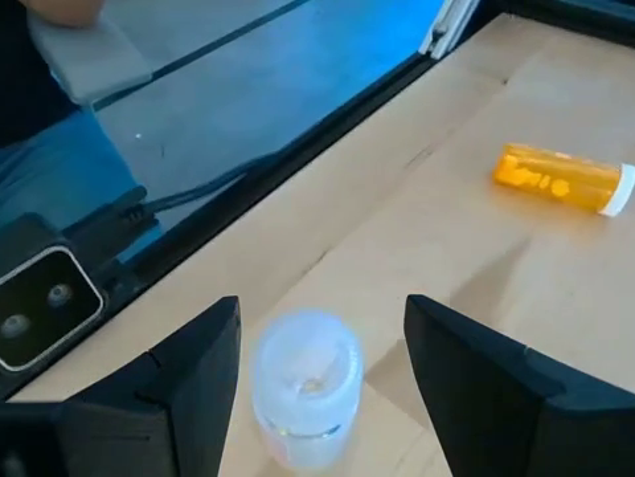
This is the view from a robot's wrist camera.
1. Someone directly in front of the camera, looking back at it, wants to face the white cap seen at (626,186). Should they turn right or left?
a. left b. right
a. left
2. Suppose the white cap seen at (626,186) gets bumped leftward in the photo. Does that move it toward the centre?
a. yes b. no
a. yes
